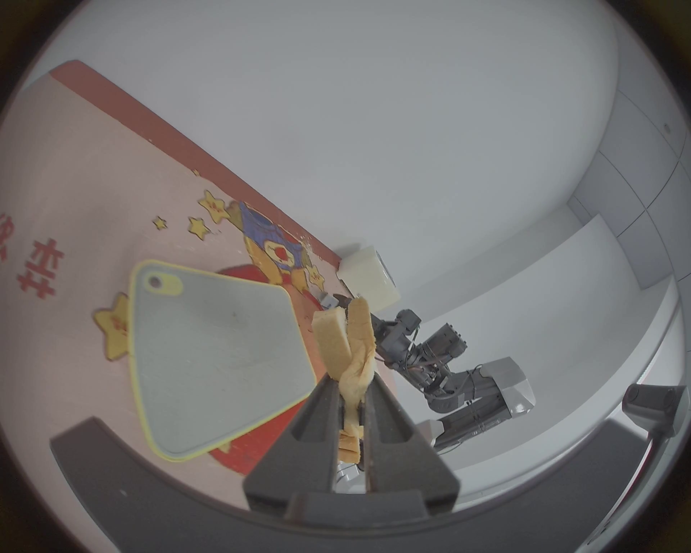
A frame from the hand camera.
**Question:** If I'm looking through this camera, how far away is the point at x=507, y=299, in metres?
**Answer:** around 1.128 m

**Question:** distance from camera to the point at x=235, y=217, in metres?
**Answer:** around 0.314 m

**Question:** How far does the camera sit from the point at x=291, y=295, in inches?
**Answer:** around 14.6 in

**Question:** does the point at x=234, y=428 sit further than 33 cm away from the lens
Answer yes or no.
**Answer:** no

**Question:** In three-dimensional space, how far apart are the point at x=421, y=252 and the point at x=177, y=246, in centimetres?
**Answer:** around 104.4 cm

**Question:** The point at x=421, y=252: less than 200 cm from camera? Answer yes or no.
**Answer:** yes

